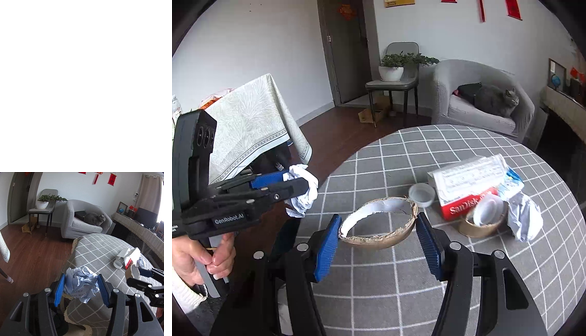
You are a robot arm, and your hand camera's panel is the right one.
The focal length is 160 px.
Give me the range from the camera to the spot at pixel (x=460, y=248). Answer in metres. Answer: 0.069 metres
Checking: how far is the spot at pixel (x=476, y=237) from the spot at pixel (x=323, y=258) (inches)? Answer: 5.8 inches
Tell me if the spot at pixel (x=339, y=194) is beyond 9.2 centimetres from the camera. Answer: Yes
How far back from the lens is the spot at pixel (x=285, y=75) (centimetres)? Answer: 137.2 centimetres
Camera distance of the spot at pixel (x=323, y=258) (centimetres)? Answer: 7.3 centimetres
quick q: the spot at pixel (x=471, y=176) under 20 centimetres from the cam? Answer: Yes
